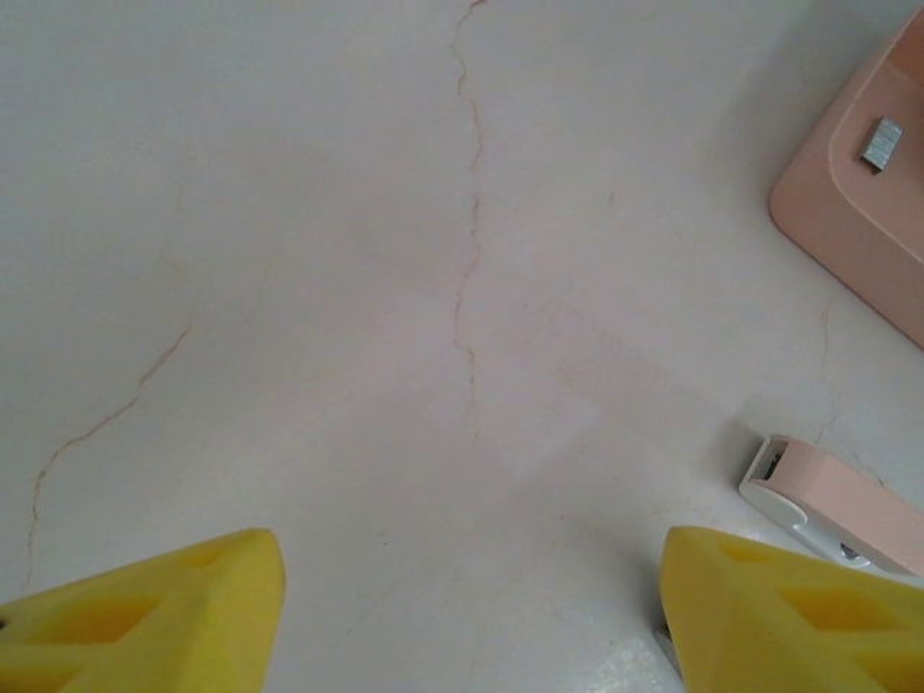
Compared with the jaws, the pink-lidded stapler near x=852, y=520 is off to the right.
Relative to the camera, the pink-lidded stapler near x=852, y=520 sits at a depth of 20 cm.
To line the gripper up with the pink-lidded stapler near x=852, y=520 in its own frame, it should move 14 cm right and 7 cm down.
